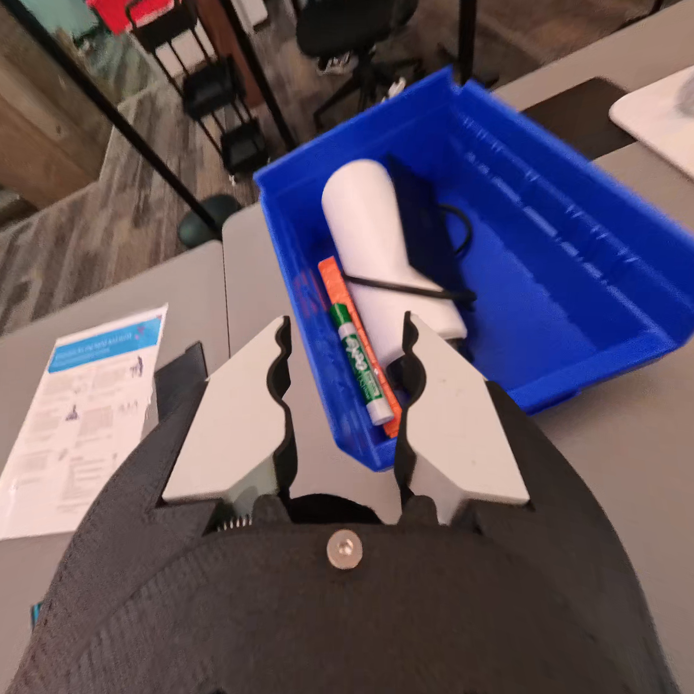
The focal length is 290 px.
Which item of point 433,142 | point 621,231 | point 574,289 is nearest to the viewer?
point 621,231

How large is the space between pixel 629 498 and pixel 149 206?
2.522m

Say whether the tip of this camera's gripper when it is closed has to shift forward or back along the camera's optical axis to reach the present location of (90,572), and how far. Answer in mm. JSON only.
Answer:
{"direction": "back", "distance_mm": 102}

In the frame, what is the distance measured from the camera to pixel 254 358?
0.102 metres

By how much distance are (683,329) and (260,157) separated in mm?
1954

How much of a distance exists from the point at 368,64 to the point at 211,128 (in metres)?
1.399

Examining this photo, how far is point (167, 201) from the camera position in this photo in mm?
1894

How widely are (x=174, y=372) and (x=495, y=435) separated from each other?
0.394 m

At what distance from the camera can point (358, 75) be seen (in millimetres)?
1431

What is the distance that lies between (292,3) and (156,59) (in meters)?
0.655

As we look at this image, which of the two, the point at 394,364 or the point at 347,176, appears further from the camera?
the point at 347,176

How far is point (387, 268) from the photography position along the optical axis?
222 millimetres

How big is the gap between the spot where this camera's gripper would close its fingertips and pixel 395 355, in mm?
73

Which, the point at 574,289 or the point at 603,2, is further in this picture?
the point at 603,2

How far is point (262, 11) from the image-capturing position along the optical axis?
258.0cm

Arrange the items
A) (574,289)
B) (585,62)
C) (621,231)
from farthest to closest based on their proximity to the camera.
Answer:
(585,62), (574,289), (621,231)

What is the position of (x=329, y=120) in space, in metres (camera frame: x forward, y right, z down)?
(1.728, -0.104, -1.342)

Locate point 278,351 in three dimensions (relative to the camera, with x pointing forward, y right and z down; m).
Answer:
(0.105, -0.025, 0.002)

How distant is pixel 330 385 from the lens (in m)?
0.185

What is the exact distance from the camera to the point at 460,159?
30.0 centimetres

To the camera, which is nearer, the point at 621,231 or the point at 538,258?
the point at 621,231

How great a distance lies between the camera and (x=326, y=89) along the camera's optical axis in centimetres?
189.6

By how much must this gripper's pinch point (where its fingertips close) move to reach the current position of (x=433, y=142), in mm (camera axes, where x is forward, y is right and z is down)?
(159, 92, -203)

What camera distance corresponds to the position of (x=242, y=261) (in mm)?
407

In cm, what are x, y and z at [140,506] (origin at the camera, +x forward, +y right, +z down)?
(5.9, -4.2, 3.2)

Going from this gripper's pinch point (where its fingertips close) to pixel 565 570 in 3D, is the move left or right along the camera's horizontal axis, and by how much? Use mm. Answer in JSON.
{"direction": "right", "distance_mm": 37}

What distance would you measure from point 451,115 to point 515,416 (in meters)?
0.331
